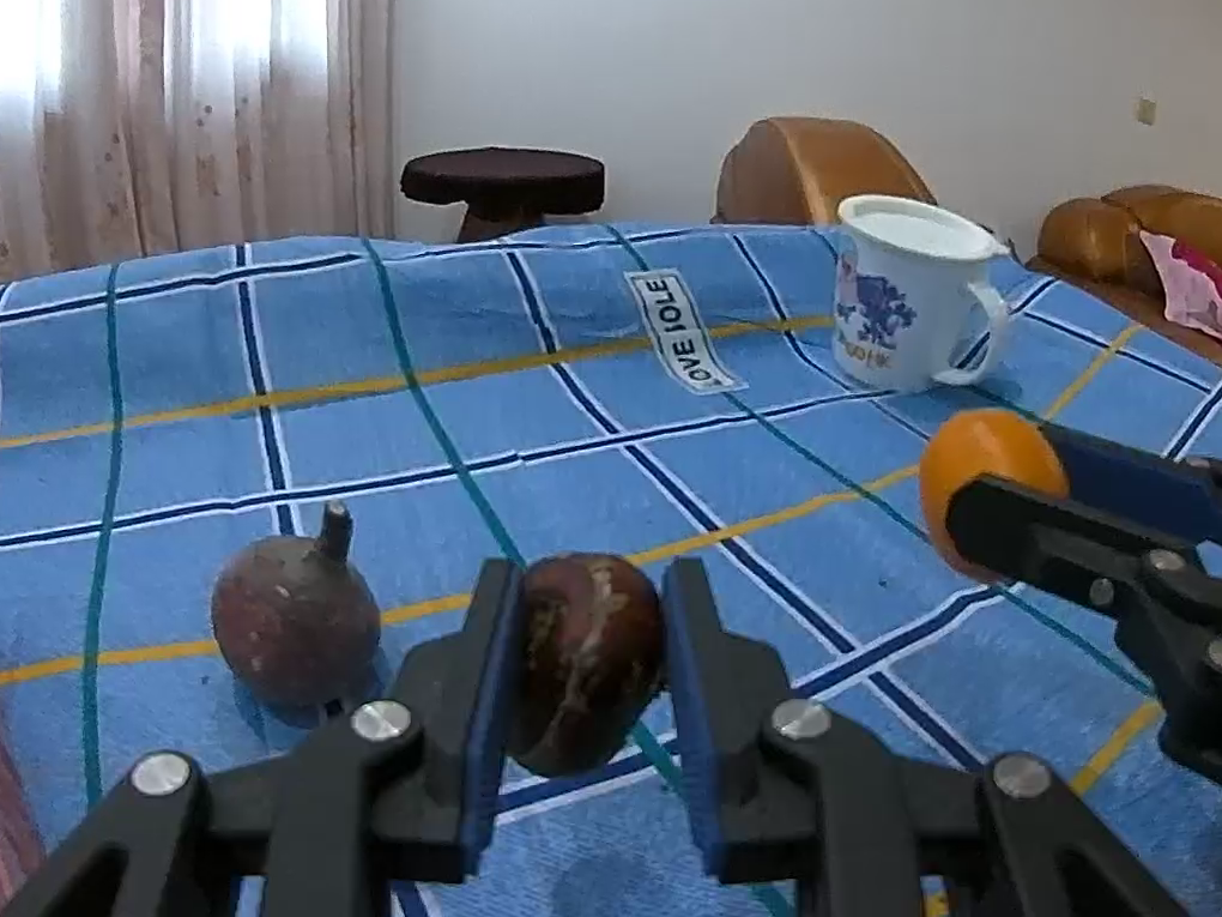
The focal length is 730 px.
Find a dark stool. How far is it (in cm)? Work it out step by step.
Position in the image: (504, 183)
Edge pixels: (413, 202), (604, 180)
Apparent span = √((604 - 413)² + (202 - 180)²) = 192 px
Physical span ≈ 55.2 cm
Distance from the camera = focal length × physical span / apparent span = 730 × 55.2 / 192 = 209.9 cm
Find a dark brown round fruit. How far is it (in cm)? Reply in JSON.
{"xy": [588, 680], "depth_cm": 10.7}
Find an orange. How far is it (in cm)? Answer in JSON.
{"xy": [988, 469], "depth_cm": 14.0}
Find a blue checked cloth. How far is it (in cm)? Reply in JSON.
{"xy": [192, 391], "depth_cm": 32.9}
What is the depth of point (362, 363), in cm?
36.2
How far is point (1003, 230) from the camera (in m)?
2.37
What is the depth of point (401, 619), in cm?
22.5
